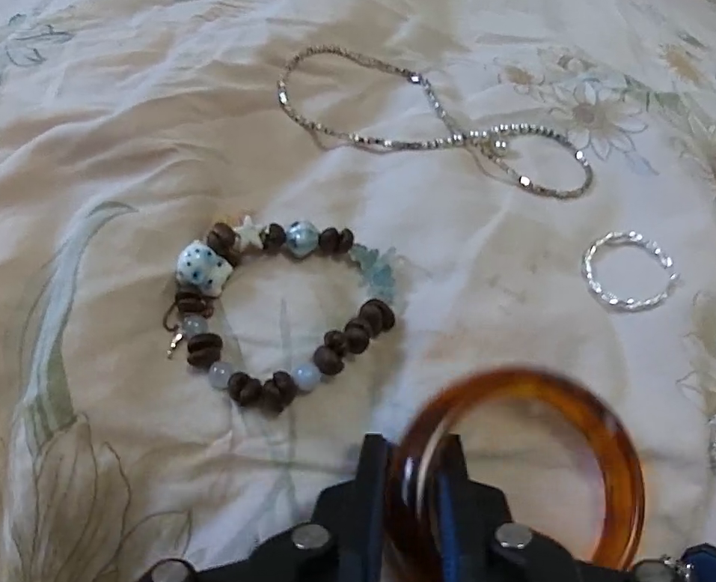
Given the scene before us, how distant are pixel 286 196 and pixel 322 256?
2.9cm

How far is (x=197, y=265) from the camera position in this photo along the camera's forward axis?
5.29 inches

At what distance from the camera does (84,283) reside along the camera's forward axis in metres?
0.121

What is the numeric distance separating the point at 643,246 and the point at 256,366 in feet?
0.525

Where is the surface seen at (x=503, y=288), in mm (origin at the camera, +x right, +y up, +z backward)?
(48, 1, -148)

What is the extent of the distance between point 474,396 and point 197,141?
126mm

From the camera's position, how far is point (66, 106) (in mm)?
163

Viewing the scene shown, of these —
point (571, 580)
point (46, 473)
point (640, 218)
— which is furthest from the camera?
point (640, 218)

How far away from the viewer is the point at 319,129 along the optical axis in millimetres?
179

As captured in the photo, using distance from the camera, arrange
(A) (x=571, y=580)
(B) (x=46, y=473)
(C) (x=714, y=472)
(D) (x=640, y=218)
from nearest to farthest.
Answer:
1. (A) (x=571, y=580)
2. (B) (x=46, y=473)
3. (C) (x=714, y=472)
4. (D) (x=640, y=218)

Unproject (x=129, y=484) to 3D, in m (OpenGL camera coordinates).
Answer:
(-0.063, -0.050, -0.105)

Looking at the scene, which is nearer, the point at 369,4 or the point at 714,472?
the point at 714,472

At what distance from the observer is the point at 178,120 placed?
149mm

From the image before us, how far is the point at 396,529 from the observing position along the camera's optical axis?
0.098 meters

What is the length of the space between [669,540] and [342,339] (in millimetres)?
121

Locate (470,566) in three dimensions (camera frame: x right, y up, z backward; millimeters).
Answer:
(19, -48, -68)

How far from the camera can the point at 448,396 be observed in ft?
0.378

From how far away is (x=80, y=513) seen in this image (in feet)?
0.312

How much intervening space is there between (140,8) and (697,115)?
0.391m

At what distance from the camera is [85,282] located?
121 mm

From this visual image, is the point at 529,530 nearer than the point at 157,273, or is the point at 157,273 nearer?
the point at 529,530

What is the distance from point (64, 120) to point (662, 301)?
0.837 feet
